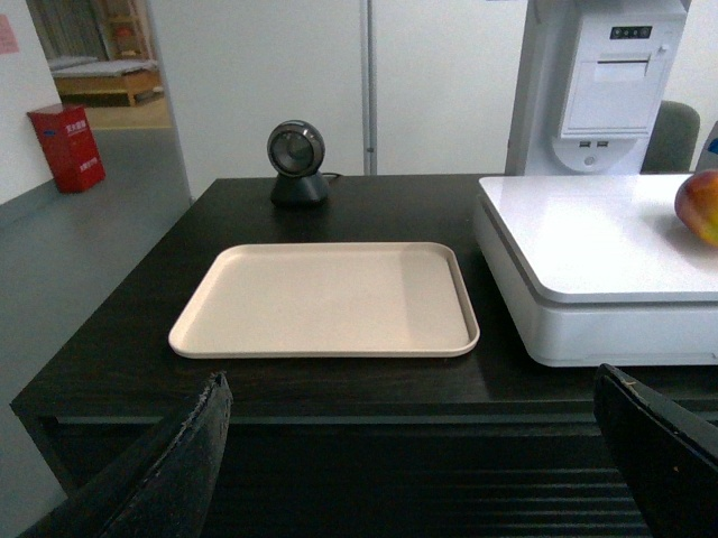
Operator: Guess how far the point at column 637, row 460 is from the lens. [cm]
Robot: 8.6
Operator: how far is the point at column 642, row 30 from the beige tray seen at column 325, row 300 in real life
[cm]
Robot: 49.5
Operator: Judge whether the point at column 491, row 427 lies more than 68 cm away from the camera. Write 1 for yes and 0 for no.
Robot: 0
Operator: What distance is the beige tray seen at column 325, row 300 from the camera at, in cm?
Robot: 50.1
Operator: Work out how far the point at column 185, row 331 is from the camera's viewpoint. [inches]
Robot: 17.9
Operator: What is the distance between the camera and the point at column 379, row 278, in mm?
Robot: 538
